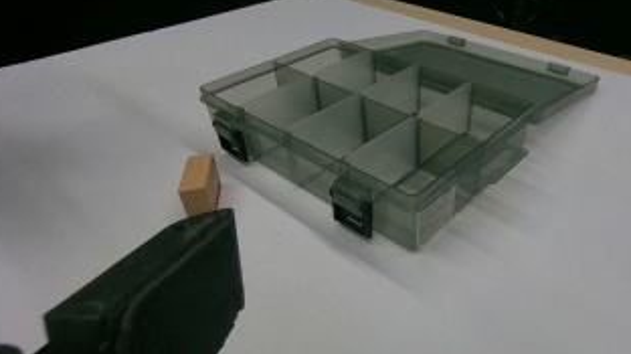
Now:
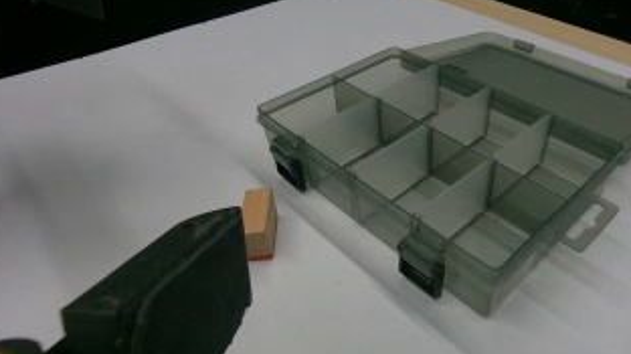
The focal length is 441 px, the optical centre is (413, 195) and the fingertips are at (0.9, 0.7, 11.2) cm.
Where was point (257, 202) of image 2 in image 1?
[198, 165]
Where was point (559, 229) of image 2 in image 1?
[475, 167]
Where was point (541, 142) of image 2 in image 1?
[465, 110]
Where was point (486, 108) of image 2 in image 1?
[416, 84]
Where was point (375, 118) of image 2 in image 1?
[313, 95]
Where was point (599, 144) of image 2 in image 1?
[514, 106]
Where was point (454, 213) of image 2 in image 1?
[383, 163]
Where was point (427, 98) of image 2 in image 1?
[364, 79]
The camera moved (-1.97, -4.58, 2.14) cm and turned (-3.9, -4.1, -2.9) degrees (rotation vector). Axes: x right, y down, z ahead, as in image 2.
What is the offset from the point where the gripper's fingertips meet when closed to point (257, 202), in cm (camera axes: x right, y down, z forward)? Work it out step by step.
Same point in image 1: (198, 165)
Lens distortion: small
Corrected for the turn = (198, 165) rotated by (3.9, 4.1, 2.9) degrees = (237, 126)
Parallax in y = 126 - 202 = -76 px
Pixels from centre = 126 - 195 = -69 px
Depth = (focal length * move down - pixels from centre * move ahead) / parallax = (441 * (-4.58) - (-69) * 2.14) / (-76) = (-2019.78 - (-147.66)) / (-76) = -1872.12 / (-76) = 24.6 cm
Right of the camera = (x - centre x) * depth / focal length = (257 - 413) * 24.6 / 441 = -8.7 cm
Down from the camera = (y - centre y) * depth / focal length = (202 - 195) * 24.6 / 441 = 0.4 cm
Offset = (right, down, depth) - fingertips = (-8.7, 0.4, 24.6) - (0.9, 0.7, 11.2) = (-9.6, -0.3, 13.4) cm
Would the fingertips close on that exact spot? no
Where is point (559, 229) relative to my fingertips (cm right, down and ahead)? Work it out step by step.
Same point in image 1: (475, 167)
Lens distortion: small
Corrected for the turn = (475, 167) rotated by (3.9, 4.1, 2.9) degrees = (510, 140)
Parallax in y = 140 - 229 = -89 px
Pixels from centre = 140 - 195 = -55 px
Depth = (focal length * move down - pixels from centre * move ahead) / parallax = (441 * (-4.58) - (-55) * 2.14) / (-89) = (-2019.78 - (-117.7)) / (-89) = -1902.08 / (-89) = 21.4 cm
Right of the camera = (x - centre x) * depth / focal length = (559 - 413) * 21.4 / 441 = 7.1 cm
Down from the camera = (y - centre y) * depth / focal length = (229 - 195) * 21.4 / 441 = 1.6 cm
Offset = (right, down, depth) - fingertips = (7.1, 1.6, 21.4) - (0.9, 0.7, 11.2) = (6.2, 0.9, 10.2) cm
Would the fingertips close on that exact spot? no
